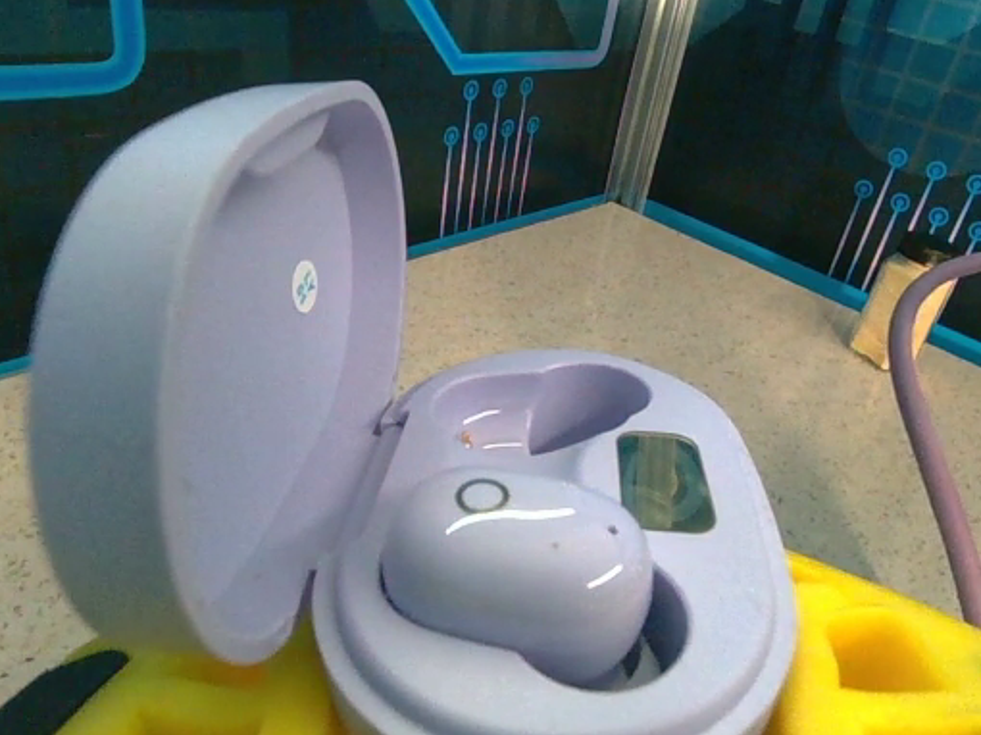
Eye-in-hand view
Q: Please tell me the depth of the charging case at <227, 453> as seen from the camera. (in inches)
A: 2.5 in
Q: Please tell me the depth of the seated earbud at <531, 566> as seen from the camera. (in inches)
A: 2.1 in
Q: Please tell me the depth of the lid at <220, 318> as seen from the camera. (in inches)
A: 2.5 in
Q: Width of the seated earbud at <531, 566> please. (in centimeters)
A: 1.3 cm
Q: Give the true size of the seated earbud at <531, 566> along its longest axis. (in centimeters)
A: 2.0 cm
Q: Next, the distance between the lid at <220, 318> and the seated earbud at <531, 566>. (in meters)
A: 0.034 m
